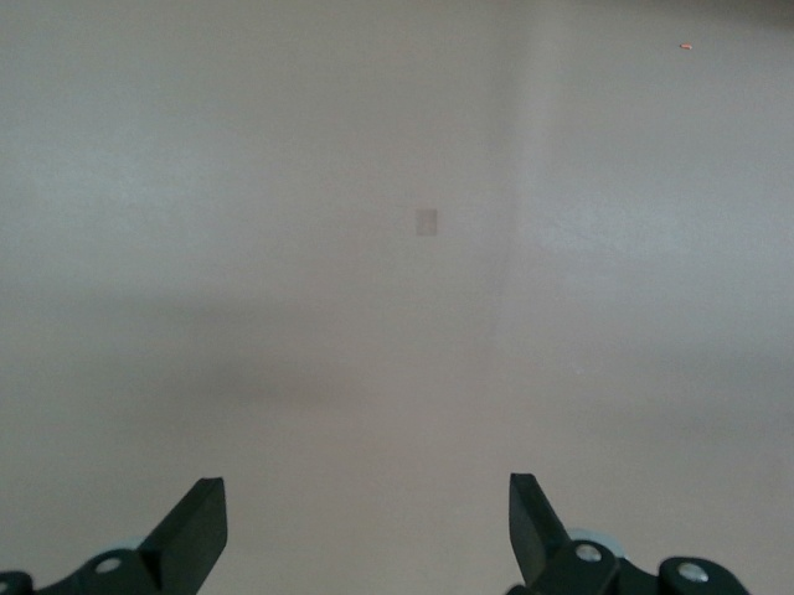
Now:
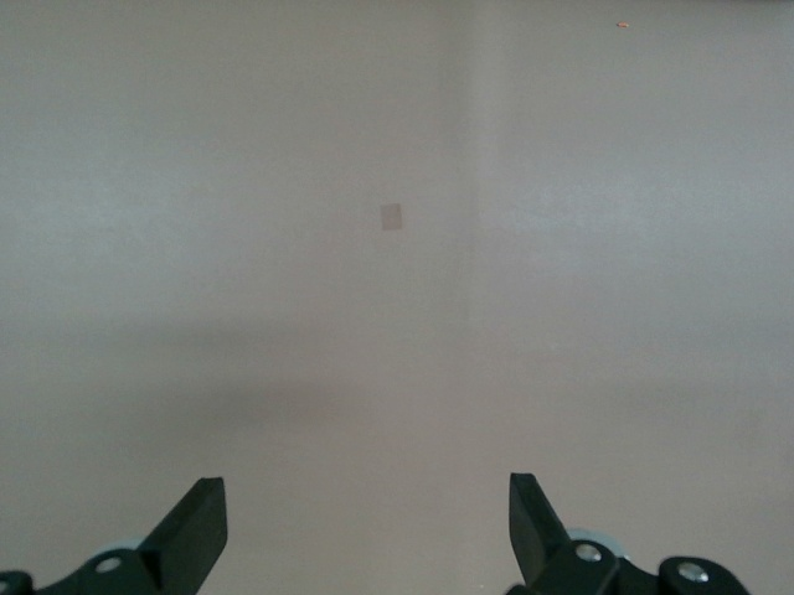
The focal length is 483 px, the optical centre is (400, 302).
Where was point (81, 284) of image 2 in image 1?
[96, 260]
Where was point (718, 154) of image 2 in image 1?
[770, 190]
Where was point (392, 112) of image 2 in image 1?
[438, 113]
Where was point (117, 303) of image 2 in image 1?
[132, 283]
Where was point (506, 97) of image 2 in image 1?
[558, 109]
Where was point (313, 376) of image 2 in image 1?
[329, 378]
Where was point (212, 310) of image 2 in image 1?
[231, 301]
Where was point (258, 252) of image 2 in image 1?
[285, 245]
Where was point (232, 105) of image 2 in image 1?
[273, 90]
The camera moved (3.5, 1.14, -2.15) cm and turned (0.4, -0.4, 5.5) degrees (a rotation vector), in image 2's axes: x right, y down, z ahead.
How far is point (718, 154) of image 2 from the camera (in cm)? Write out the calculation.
Same point in image 1: (770, 190)
Lens distortion: small
Corrected for the turn = (770, 190) rotated by (-0.4, 0.4, -5.5) degrees = (762, 158)
Shift in x = 762 - 718 = 44 px
Pixels from centre = 762 - 400 = 362 px
Depth = (focal length * move right - pixels from centre * move ahead) / shift = (483 * 3.5 - 362 * (-2.15)) / 44 = (1690.5 - (-778.3)) / 44 = 2468.8 / 44 = 56.1 cm
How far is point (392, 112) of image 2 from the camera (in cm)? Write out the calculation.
Same point in image 1: (438, 113)
Lens distortion: small
Corrected for the turn = (438, 113) rotated by (-0.4, 0.4, -5.5) degrees = (423, 114)
Shift in x = 423 - 392 = 31 px
Pixels from centre = 423 - 400 = 23 px
Depth = (focal length * move right - pixels from centre * move ahead) / shift = (483 * 3.5 - 23 * (-2.15)) / 31 = (1690.5 - (-49.45)) / 31 = 1739.95 / 31 = 56.1 cm
